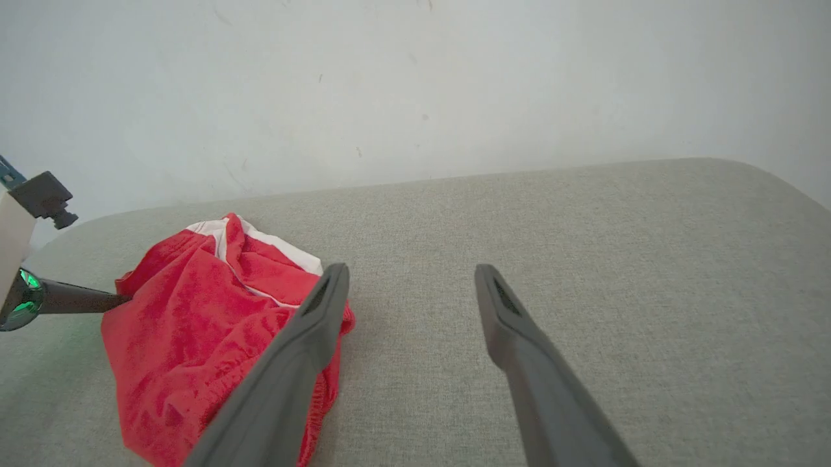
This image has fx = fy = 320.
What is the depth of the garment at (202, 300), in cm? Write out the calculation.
Physical size ≈ 19.8 cm
Edges: (119, 412), (255, 229)
Size in the image = √((255 - 119)² + (412 - 229)²) = 228 px
Distance from the camera = focal length · physical size / size in the image = 320 · 19.8 / 228 = 27.8 cm
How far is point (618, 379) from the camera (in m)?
0.195
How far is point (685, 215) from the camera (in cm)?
31.0
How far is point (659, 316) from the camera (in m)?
0.224
